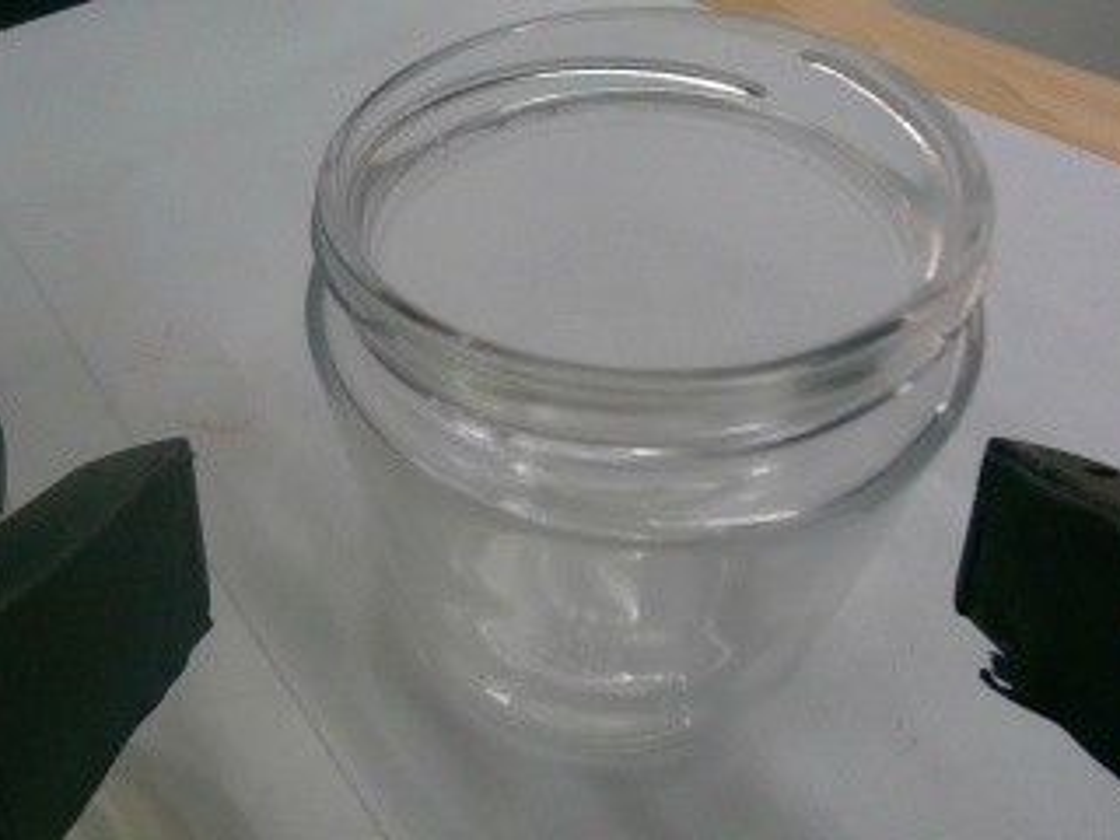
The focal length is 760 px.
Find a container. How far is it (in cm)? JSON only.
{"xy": [642, 295], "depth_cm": 22.6}
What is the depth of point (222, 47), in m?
0.34
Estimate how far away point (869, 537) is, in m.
0.17
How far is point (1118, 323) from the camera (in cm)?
20.5
